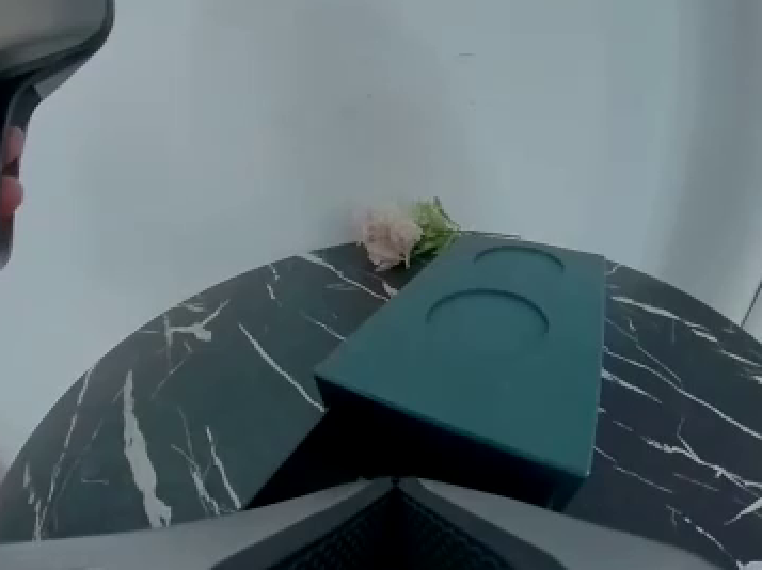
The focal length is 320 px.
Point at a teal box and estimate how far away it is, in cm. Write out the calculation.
Pixel: (477, 372)
Edges: (345, 341), (598, 384)
Size in pixels = sqrt((598 - 345)**2 + (384 - 341)**2) = 257 px
Real size ~ 14.4 cm
Depth = focal length * real size / size in pixels = 320 * 14.4 / 257 = 17.9 cm
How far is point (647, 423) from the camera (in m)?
0.20
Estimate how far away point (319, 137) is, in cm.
42.2
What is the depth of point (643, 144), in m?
0.52
